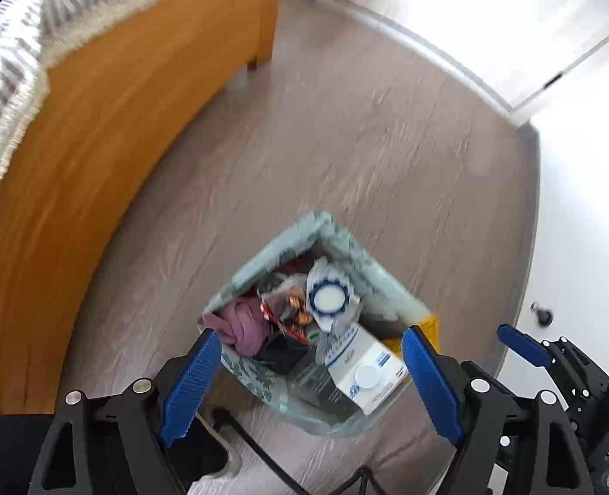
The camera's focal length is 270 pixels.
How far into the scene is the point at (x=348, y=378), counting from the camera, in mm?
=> 274 mm
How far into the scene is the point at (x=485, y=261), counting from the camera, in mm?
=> 599 mm
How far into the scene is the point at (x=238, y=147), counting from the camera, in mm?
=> 556 mm
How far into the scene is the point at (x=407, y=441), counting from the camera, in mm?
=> 483 mm
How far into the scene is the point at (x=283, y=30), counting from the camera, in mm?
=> 657 mm
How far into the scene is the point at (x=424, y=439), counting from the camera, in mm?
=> 489 mm
